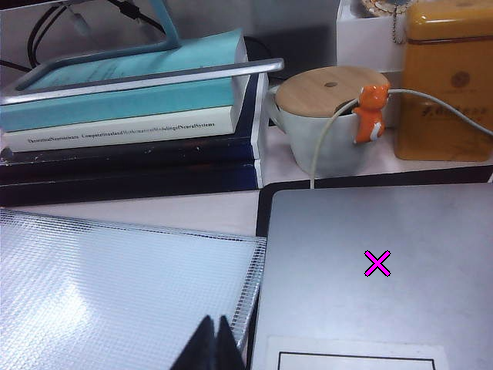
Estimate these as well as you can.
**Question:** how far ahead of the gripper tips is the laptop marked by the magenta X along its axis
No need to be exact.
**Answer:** 4 inches.

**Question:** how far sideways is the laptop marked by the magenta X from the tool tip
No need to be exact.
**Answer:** Right by 4 inches.

